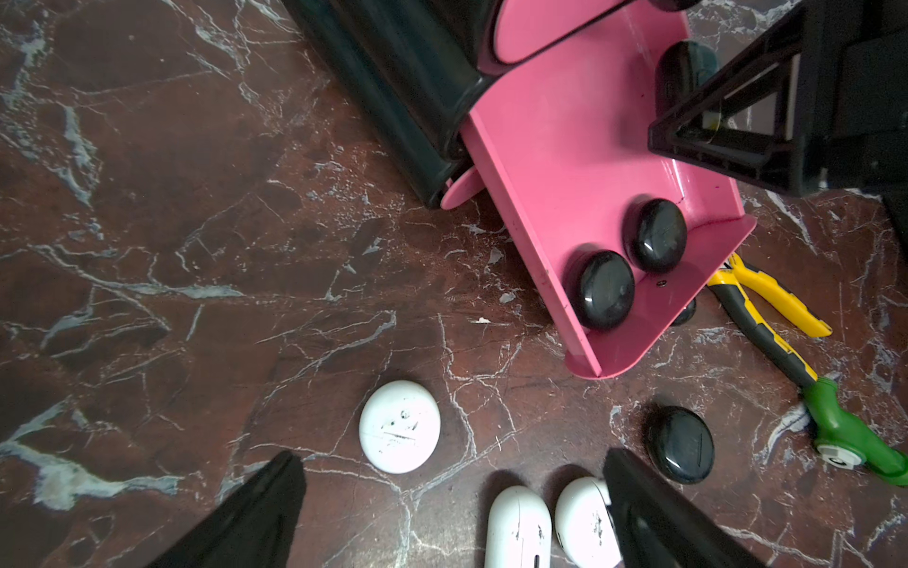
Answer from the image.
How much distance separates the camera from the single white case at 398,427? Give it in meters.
0.189 m
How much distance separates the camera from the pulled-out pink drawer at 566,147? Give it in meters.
0.207 m
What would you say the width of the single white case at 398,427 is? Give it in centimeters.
4.9 cm
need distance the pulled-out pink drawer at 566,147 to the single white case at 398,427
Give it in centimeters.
19.4 cm
